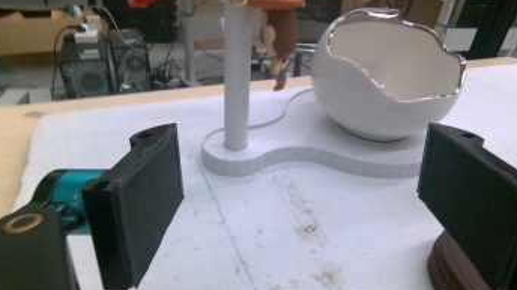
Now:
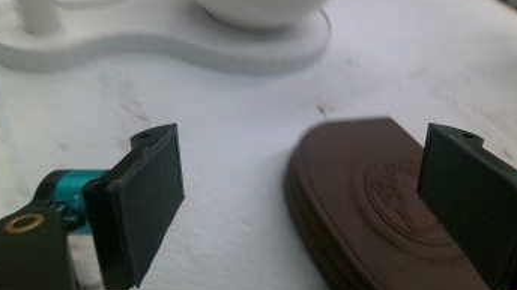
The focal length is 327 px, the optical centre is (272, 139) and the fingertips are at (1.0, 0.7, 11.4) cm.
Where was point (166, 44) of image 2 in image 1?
[315, 154]
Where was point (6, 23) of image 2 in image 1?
[213, 140]
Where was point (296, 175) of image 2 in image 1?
[443, 260]
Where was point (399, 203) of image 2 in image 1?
out of view
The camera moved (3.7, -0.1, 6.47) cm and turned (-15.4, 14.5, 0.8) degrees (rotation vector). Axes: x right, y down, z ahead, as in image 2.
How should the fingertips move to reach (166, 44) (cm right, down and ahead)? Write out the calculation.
In image 1: (315, 154)
Lens distortion: small
Corrected for the turn = (315, 154) rotated by (15.4, -14.5, -0.8) degrees = (231, 64)
Parallax in x = 231 − 166 = 65 px
Pixels from centre = 231 − 272 = -41 px
Depth = (focal length × move right − pixels from centre × move ahead) / parallax = (327 × 3.7 − (-41) × 6.47) / 65 = (1209.9 − (-265.27)) / 65 = 1475.17 / 65 = 22.7 cm
Right of the camera = (x − centre x) × depth / focal length = (166 − 272) × 22.7 / 327 = -7.4 cm
Down from the camera = (y − centre y) × depth / focal length = (44 − 139) × 22.7 / 327 = -6.6 cm
Offset = (right, down, depth) − fingertips = (-7.4, -6.6, 22.7) − (1.0, 0.7, 11.4) = (-8.4, -7.3, 11.3) cm
Is that point where the fingertips would close? no
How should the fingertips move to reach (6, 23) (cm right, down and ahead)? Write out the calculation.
In image 1: (213, 140)
Lens distortion: small
Corrected for the turn = (213, 140) rotated by (15.4, -14.5, -0.8) degrees = (116, 47)
Parallax in x = 116 − 6 = 110 px
Pixels from centre = 116 − 272 = -156 px
Depth = (focal length × move right − pixels from centre × move ahead) / parallax = (327 × 3.7 − (-156) × 6.47) / 110 = (1209.9 − (-1009.32)) / 110 = 2219.22 / 110 = 20.2 cm
Right of the camera ≈ -16.6 cm
Down from the camera ≈ -7.3 cm
Offset = (right, down, depth) − fingertips = (-16.6, -7.3, 20.2) − (1.0, 0.7, 11.4) = (-17.6, -8.0, 8.8) cm
Is that point where the fingertips would close? no
